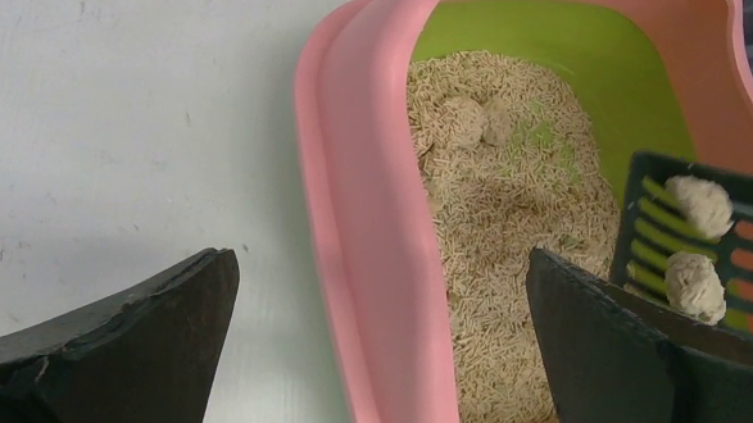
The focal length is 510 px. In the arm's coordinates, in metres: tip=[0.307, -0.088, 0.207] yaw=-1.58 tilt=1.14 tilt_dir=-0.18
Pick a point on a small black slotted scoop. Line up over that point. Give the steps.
Small black slotted scoop: pixel (749, 257)
Going straight down, the gripper lands at: (280, 288)
Error right in the picture ~ 0.198 m
Error up in the picture ~ 0.011 m
Picture right, in the arm's axes = (cos(yaw), sin(yaw)) = (cos(-1.58), sin(-1.58)) = (-0.009, -1.000)
Picture up, in the arm's axes = (-sin(yaw), cos(yaw)) = (1.000, -0.009)
Move = error right * picture right + error up * picture up = 0.198 * (-0.009, -1.000) + 0.011 * (1.000, -0.009) = (0.009, -0.198) m
New position = tip + move = (0.307, -0.088) + (0.009, -0.198) = (0.316, -0.286) m
Distance to move = sqrt(0.009**2 + (-0.198)**2) = 0.198 m
Already lined up (within 0.02 m)? 0.198 >= 0.02, so no
